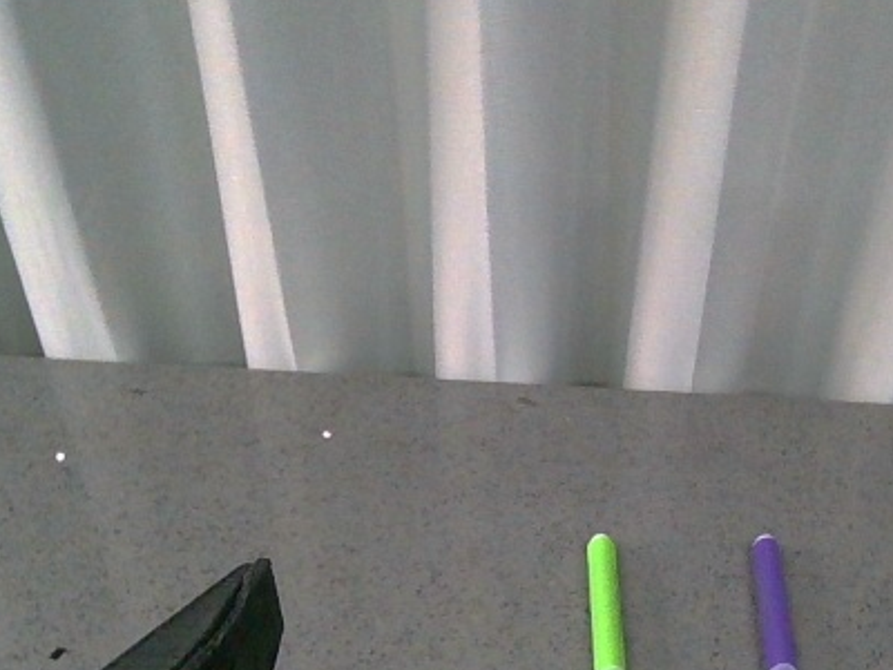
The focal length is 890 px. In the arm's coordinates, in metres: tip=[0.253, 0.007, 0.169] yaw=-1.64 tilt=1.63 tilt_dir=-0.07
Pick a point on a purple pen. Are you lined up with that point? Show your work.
Purple pen: at (778, 635)
Going straight down, the gripper lands: below the picture
Offset right in the picture ≈ 0.116 m
Offset up in the picture ≈ 0.272 m
Picture right, in the arm's axes = (cos(yaw), sin(yaw)) = (cos(-1.64), sin(-1.64)) = (-0.069, -0.998)
Picture up, in the arm's axes = (-sin(yaw), cos(yaw)) = (0.998, -0.069)
Move = offset right × picture right + offset up × picture up = 0.116 × (-0.069, -0.998) + 0.272 × (0.998, -0.069) = (0.263, -0.135) m
New position = tip + move = (0.253, 0.007) + (0.263, -0.135) = (0.516, -0.128) m
Length of the move = √(0.263² + (-0.135)²) = 0.296 m
Lined up (within 0.02 m)? 0.296 ≥ 0.02, so no
